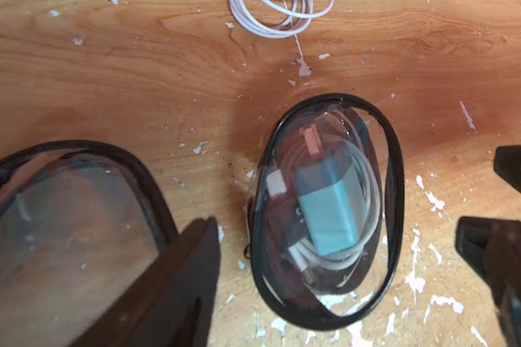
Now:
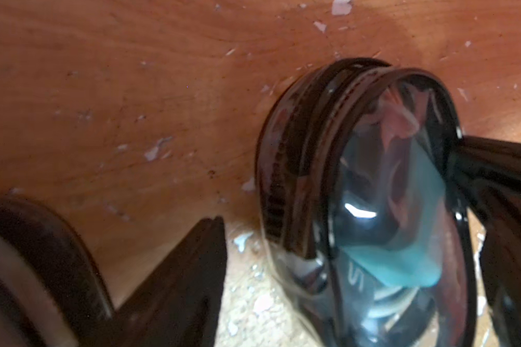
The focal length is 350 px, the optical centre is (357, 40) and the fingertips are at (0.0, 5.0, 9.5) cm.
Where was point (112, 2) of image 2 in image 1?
[180, 68]
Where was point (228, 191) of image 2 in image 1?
[239, 176]
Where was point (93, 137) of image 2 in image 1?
[168, 139]
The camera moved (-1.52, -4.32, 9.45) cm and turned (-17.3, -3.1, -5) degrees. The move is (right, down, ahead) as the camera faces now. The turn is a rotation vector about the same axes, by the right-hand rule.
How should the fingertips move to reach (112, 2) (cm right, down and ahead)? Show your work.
Match in image 1: (180, 68)
Lens distortion: small
With the camera's turn undone = (180, 68) rotated by (17.3, 3.1, 5) degrees = (202, -53)
Disparity in x = 202 - 112 = 90 px
Pixels from centre = 202 - 357 = -155 px
Depth = (focal length · move right - pixels from centre · move ahead) / disparity = (350 · (-1.52) - (-155) · 9.45) / 90 = (-532 - (-1464.75)) / 90 = 932.75 / 90 = 10.4 cm
Right of the camera ≈ -7.4 cm
Down from the camera ≈ -1.0 cm
From the fingertips = (right, down, depth) - fingertips = (-7.4, -1.0, 10.4) - (0.0, 5.0, 9.5) = (-7.4, -6.0, 0.9) cm
If I closed now, would that point be between the fingertips? no
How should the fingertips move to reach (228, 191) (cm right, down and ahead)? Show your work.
Match in image 1: (239, 176)
Lens distortion: small
With the camera's turn undone = (239, 176) rotated by (17.3, 3.1, 5) degrees = (260, 54)
Disparity in y = 54 - 191 = -137 px
Pixels from centre = 54 - 40 = 14 px
Depth = (focal length · move down - pixels from centre · move ahead) / disparity = (350 · (-4.32) - 14 · 9.45) / (-137) = (-1512 - 132.3) / (-137) = -1644.3 / (-137) = 12.0 cm
Right of the camera ≈ -4.4 cm
Down from the camera ≈ 4.9 cm
From the fingertips = (right, down, depth) - fingertips = (-4.4, 4.9, 12.0) - (0.0, 5.0, 9.5) = (-4.4, -0.1, 2.5) cm
If I closed now, would that point be between the fingertips? no
